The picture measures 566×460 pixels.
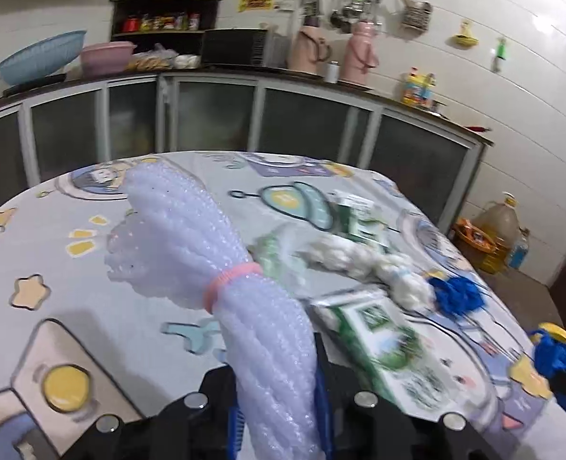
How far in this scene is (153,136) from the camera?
5.660 feet

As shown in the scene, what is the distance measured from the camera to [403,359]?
0.22 meters

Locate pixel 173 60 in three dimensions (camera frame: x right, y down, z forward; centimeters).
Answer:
(-70.4, -114.9, 161.7)

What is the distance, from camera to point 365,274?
1.104 ft

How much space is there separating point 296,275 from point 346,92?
1.17 meters

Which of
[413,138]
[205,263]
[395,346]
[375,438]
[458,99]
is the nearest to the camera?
[375,438]

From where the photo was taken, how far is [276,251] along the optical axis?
304 millimetres

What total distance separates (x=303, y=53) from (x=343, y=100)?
21.40 inches

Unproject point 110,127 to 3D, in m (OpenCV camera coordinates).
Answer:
(-0.953, -0.614, 1.376)

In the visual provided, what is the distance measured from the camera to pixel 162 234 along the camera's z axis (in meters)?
0.10

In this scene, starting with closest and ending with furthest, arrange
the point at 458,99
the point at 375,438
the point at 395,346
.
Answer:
the point at 375,438
the point at 395,346
the point at 458,99

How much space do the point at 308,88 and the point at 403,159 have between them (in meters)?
0.55

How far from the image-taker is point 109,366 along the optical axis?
0.19m

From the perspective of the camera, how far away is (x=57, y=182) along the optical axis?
42.2 centimetres

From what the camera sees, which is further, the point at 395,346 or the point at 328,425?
the point at 395,346

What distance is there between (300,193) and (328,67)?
4.050ft

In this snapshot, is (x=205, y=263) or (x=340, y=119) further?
(x=340, y=119)

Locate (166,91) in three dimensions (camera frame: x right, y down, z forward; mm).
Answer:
(-696, -872, 1555)

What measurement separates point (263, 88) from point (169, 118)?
2.178 ft

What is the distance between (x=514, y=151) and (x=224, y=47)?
189.8cm

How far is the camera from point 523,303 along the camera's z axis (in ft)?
4.29

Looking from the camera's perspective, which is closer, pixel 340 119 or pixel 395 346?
pixel 395 346

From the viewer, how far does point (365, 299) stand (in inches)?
10.85
